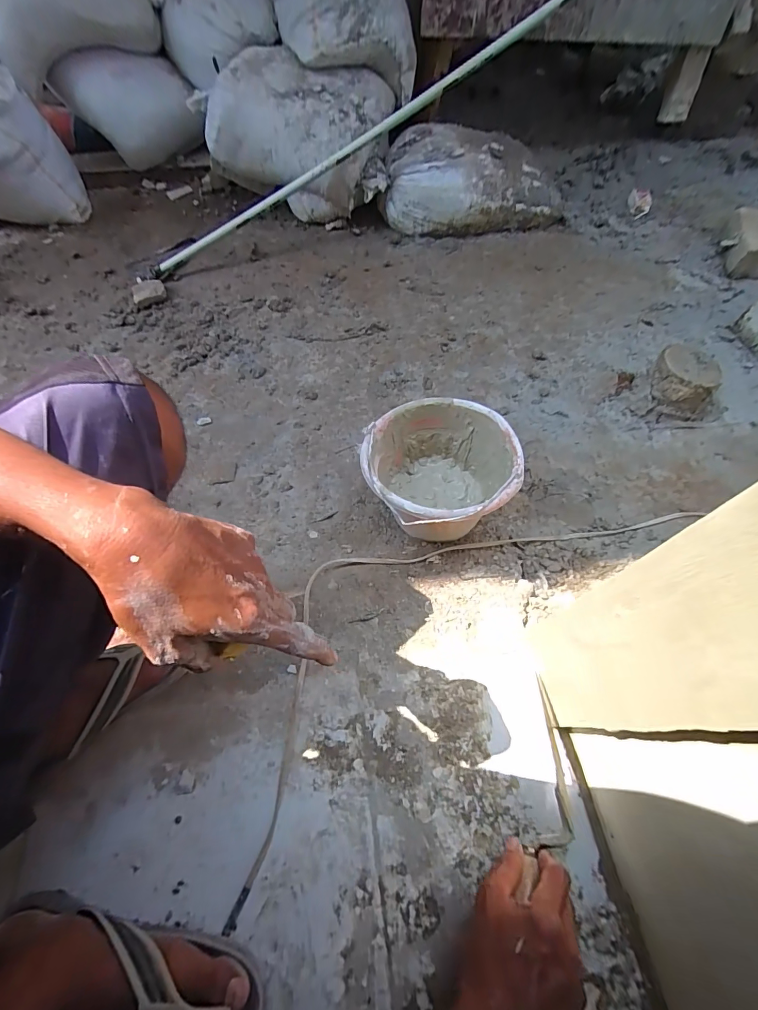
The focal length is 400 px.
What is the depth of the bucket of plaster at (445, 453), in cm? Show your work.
Edge pixels: (361, 469), (524, 469)
True span ≈ 27.4 cm
Span in pixels = 524 − 361 = 163 px
Depth = focal length × true span ÷ span in pixels = 400 × 27.4 ÷ 163 = 67.2 cm
